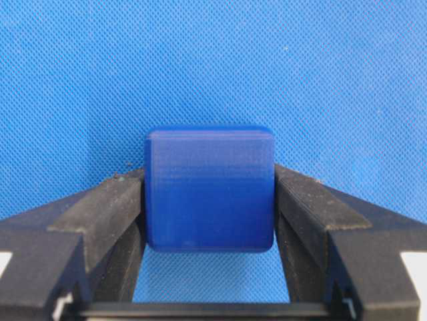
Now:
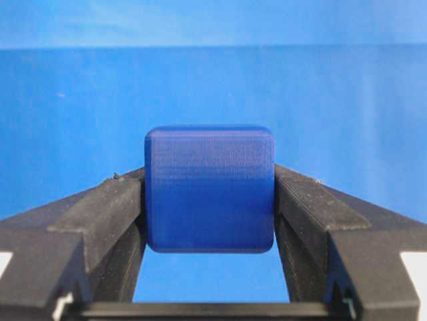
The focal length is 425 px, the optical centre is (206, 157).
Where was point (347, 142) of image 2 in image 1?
out of view
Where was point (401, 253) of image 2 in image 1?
on the gripper
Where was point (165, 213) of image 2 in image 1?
moved
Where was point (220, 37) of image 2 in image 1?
out of view
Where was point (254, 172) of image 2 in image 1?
moved
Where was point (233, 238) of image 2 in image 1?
moved
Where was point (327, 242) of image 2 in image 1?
on the gripper
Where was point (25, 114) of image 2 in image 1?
out of view
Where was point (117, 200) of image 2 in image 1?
on the gripper
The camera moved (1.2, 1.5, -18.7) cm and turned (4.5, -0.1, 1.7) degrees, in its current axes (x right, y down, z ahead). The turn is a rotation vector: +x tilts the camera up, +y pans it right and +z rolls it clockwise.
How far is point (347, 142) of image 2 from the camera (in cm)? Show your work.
Match in image 1: out of view, so can't triangulate
Estimated depth ≈ 34.8 cm
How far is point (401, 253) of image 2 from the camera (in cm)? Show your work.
Match in image 1: it moves with the camera, so can't triangulate
Estimated depth ≈ 8.8 cm
